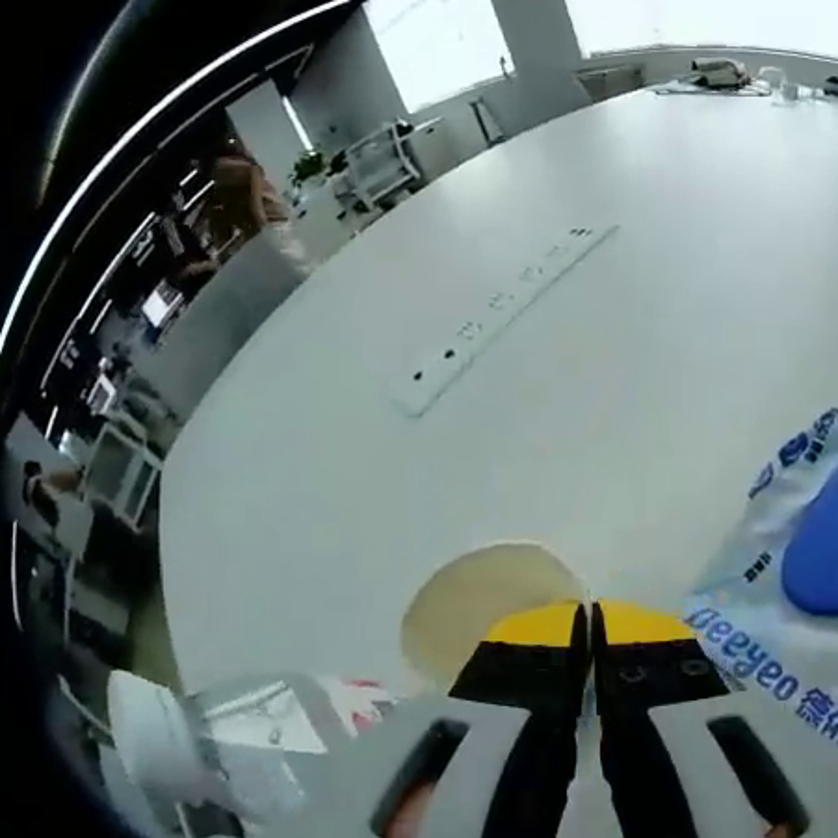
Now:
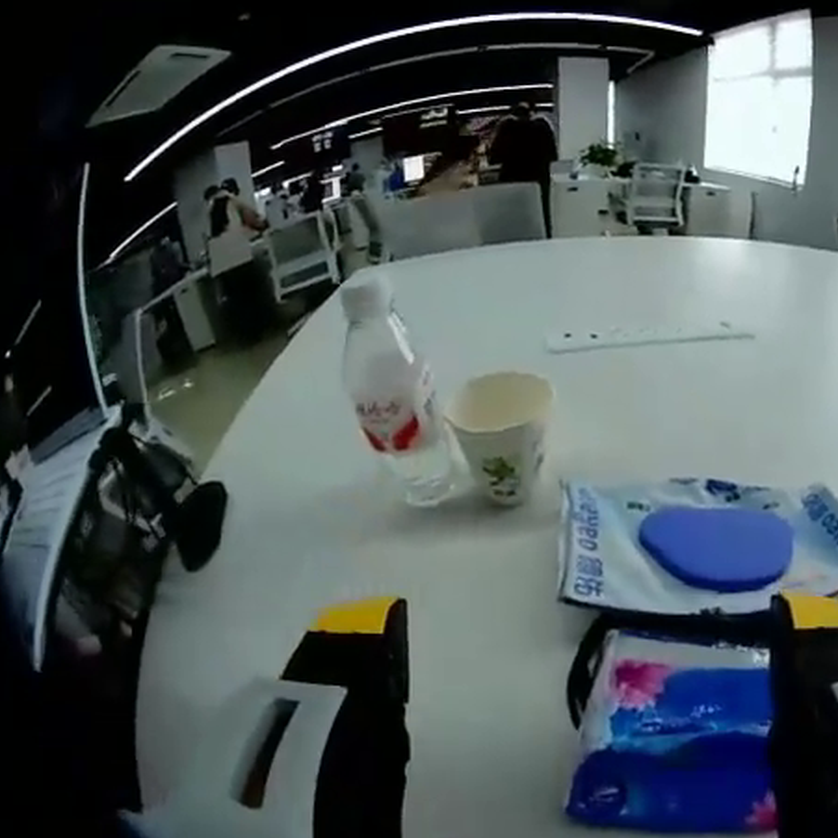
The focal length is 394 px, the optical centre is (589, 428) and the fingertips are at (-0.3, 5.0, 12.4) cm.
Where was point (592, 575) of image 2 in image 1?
[826, 713]
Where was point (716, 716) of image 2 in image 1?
out of view
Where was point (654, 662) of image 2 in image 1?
out of view
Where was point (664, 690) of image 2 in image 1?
out of view
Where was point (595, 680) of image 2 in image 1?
out of view
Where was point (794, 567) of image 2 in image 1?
out of view
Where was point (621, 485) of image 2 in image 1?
[716, 559]
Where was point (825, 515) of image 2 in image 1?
out of view
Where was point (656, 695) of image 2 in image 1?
out of view
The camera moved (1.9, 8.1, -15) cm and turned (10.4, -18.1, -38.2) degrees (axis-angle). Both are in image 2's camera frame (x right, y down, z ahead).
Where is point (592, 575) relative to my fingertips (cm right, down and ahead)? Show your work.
Same point in image 1: (826, 713)
Lens distortion: too large to triangulate
Depth by eye: about 20.3 cm
Right of the camera: about 0.1 cm
Down from the camera: about 8.0 cm
From the fingertips = (right, down, depth) - fingertips = (0.1, 8.0, 20.3) - (-0.3, 5.0, 12.4) = (0.4, 3.0, 7.9) cm
Between the fingers? no
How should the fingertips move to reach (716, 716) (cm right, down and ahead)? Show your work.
Same point in image 1: out of view, so can't triangulate
Depth by eye: about 14.0 cm
Right of the camera: about 5.9 cm
Down from the camera: about 13.4 cm
From the fingertips = (right, down, depth) - fingertips = (5.9, 13.4, 14.0) - (-0.3, 5.0, 12.4) = (6.2, 8.4, 1.6) cm
Between the fingers? no
